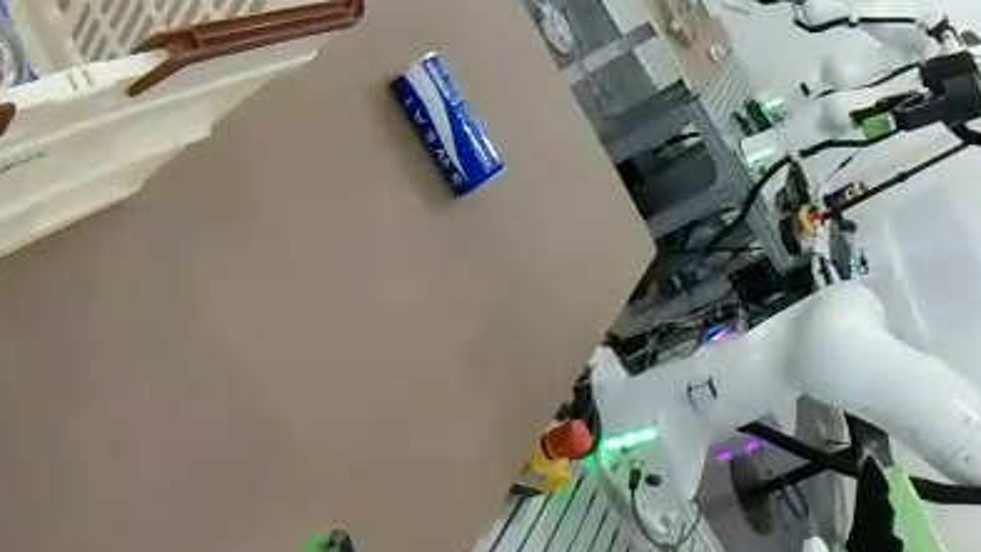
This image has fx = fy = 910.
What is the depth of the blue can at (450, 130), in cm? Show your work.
Real size ≈ 12.7 cm
Opposite edges: (413, 67), (482, 183)
Size in pixels = √((482 − 413)² + (183 − 67)²) = 135 px
Distance = focal length × real size / size in pixels = 910 × 12.7 / 135 = 85.6 cm
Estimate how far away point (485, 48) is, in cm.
106.4
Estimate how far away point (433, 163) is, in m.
0.848
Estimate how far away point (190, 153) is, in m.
0.580
